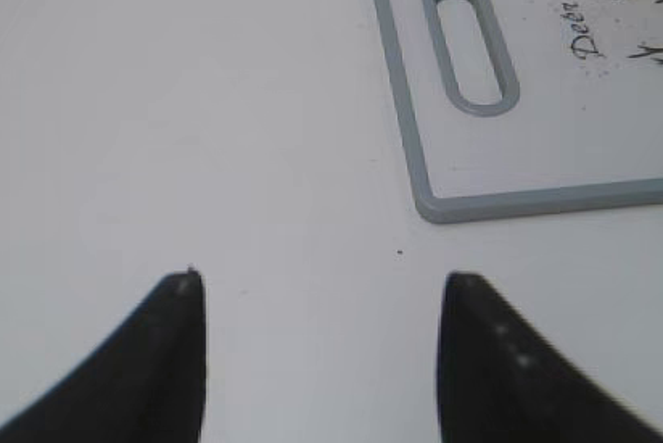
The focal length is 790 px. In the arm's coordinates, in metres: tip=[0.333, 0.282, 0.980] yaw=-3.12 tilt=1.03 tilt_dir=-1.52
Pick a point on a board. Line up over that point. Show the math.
Board: at (543, 149)
Spot straight below the gripper: below the picture
Error right in the picture ≈ 0.110 m
Error up in the picture ≈ 0.194 m
Picture right, in the arm's axes = (cos(yaw), sin(yaw)) = (cos(-3.12), sin(-3.12)) = (-1.000, -0.022)
Picture up, in the arm's axes = (-sin(yaw), cos(yaw)) = (0.022, -1.000)
Move = error right × picture right + error up × picture up = 0.110 × (-1.000, -0.022) + 0.194 × (0.022, -1.000) = (-0.106, -0.196) m
Target = tip + move = (0.333, 0.282) + (-0.106, -0.196) = (0.227, 0.086) m
Distance to move = √((-0.106)² + (-0.196)²) = 0.223 m
Lined up to begin with (within 0.02 m)? 0.223 ≥ 0.02, so no
